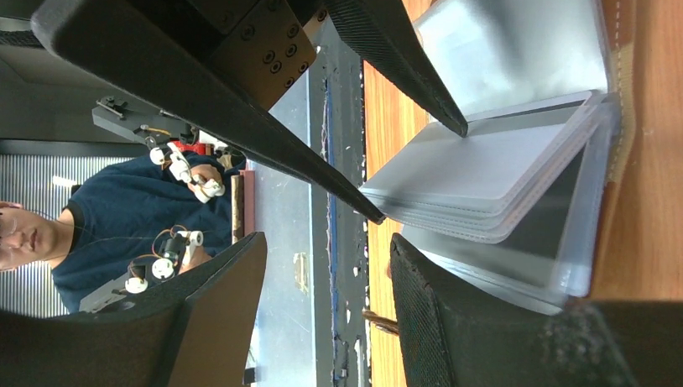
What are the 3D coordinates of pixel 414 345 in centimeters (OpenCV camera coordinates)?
(2.0, 4.1, 9.7)

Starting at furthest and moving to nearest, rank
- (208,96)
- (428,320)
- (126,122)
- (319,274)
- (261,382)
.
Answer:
(126,122)
(261,382)
(319,274)
(208,96)
(428,320)

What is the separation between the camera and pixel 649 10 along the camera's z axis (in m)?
0.11

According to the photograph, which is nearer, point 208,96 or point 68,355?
point 68,355

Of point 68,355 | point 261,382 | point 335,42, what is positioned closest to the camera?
point 68,355

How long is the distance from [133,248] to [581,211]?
1.16m

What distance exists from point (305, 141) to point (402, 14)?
294 millimetres

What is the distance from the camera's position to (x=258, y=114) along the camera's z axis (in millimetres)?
119

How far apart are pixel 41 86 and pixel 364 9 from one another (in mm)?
5054

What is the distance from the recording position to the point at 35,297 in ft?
8.52

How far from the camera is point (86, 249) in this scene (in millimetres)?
1012

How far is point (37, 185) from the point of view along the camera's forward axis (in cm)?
336.6

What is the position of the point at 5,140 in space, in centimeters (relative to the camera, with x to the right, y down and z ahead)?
(-315.5, -49.7, 334.0)

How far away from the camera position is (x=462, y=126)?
14.4cm

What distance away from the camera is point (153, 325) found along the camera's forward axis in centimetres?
6.1

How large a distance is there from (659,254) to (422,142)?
96 mm

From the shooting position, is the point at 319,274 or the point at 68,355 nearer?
the point at 68,355

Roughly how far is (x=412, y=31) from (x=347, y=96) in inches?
7.47

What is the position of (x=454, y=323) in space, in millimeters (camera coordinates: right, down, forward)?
(20, 23, 64)

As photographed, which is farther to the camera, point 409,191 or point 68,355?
point 409,191

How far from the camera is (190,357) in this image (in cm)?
7.6

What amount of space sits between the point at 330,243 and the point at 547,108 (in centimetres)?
24.2

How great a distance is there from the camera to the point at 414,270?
10.1 cm
